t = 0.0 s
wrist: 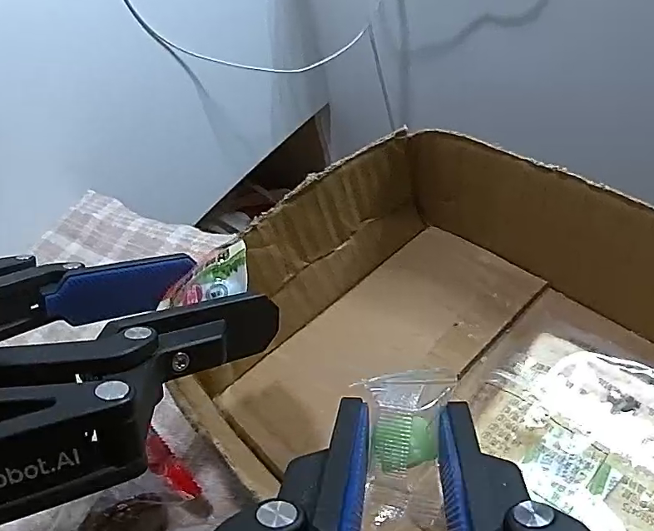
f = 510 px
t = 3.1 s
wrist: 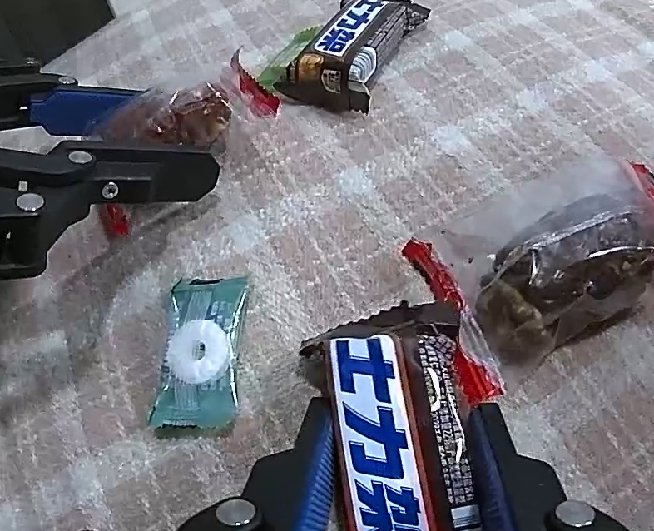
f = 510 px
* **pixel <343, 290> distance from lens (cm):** 15
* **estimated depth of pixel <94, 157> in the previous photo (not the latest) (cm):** 46
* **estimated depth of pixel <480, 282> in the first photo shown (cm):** 25
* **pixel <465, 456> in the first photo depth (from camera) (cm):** 9
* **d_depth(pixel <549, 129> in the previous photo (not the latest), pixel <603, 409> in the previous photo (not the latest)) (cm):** 43
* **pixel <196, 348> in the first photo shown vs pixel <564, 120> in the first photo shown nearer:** pixel <196, 348> in the first photo shown
